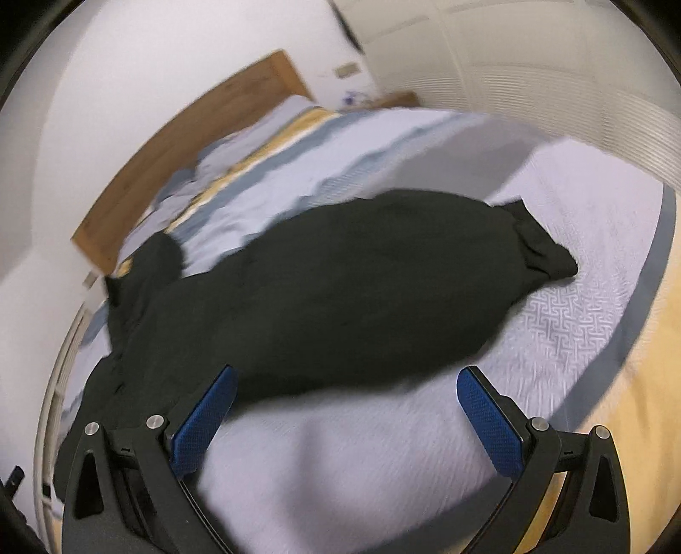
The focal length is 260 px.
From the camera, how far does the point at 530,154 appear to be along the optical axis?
9.66 inches

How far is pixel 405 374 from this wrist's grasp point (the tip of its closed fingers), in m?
0.050

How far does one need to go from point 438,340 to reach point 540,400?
3.04 inches

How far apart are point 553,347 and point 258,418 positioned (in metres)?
0.216

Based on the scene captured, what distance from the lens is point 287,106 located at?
3.451 ft

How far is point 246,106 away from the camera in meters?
1.162

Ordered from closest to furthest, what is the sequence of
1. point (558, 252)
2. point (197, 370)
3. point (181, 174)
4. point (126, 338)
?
1. point (558, 252)
2. point (197, 370)
3. point (126, 338)
4. point (181, 174)

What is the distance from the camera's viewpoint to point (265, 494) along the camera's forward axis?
5.23 inches

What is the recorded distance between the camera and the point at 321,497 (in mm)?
121

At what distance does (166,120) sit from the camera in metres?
1.012

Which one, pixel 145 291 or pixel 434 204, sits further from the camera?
pixel 145 291

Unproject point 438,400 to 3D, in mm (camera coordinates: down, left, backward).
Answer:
(64, -53, -137)

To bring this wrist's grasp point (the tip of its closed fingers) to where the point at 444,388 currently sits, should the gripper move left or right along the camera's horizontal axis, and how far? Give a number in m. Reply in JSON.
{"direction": "right", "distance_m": 0.057}

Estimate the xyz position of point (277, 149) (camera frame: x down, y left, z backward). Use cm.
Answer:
(-55.7, 27.4, -90.3)

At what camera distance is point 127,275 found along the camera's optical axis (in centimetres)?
40.0

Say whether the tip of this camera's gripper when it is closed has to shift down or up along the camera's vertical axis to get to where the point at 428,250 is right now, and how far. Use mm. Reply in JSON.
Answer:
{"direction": "up", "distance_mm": 65}

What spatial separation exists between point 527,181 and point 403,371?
0.800 ft

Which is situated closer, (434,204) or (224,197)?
(434,204)

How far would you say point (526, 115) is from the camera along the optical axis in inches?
27.56

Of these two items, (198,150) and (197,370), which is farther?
(198,150)

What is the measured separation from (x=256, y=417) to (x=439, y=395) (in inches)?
5.35

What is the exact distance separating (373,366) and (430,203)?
0.449 ft

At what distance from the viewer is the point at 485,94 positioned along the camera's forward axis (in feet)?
2.629

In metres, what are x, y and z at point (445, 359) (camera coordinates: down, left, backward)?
(0.043, -0.062, -0.153)

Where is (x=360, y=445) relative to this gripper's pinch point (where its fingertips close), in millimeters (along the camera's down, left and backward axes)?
(56, -7, -8)

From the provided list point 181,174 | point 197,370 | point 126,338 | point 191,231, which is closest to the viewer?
point 197,370

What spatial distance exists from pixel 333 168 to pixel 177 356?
0.399 metres
